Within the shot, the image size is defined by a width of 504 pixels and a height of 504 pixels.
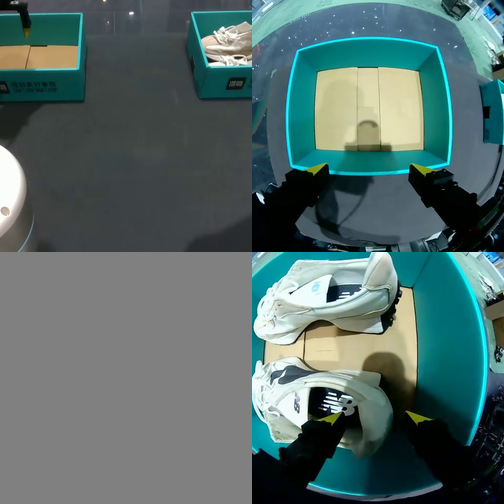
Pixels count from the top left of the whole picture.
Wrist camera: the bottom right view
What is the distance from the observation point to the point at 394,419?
195 millimetres

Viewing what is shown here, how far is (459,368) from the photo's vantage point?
0.272 feet

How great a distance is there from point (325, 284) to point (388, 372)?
0.541ft

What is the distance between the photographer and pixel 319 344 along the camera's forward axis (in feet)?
0.572

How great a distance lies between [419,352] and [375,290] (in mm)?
127

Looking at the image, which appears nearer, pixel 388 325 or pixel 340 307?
pixel 340 307

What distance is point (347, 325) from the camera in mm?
147

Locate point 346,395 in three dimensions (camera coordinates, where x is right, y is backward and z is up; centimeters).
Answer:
(-4.1, -14.1, -2.3)

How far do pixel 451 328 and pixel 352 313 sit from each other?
0.107m

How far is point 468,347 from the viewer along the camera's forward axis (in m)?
0.068

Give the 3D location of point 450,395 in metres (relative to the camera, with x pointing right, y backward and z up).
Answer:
(0.075, -0.096, -0.019)

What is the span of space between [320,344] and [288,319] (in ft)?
0.295

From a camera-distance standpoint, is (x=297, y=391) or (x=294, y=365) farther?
(x=294, y=365)

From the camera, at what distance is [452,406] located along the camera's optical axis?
0.092 m

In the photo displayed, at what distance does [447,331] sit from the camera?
97mm

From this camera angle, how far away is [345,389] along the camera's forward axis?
95 millimetres

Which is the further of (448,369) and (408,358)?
(408,358)

